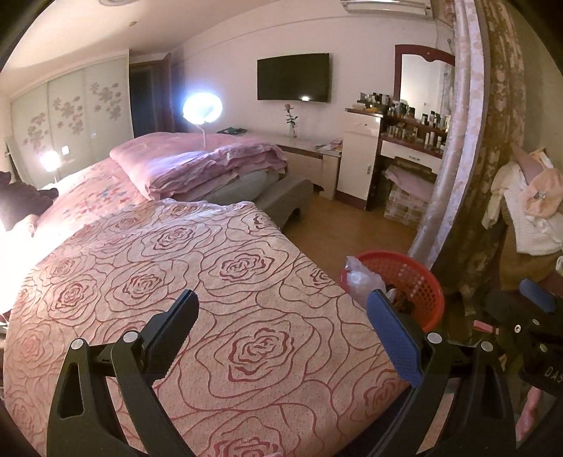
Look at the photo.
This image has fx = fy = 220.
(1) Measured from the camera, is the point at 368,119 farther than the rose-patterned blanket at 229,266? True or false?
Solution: True
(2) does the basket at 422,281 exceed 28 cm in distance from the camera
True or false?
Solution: True
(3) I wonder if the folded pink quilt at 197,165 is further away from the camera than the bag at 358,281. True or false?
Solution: True
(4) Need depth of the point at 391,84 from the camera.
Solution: 1.348 m
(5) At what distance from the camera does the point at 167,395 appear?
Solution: 0.149 m
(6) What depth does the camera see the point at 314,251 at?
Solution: 1.277 m
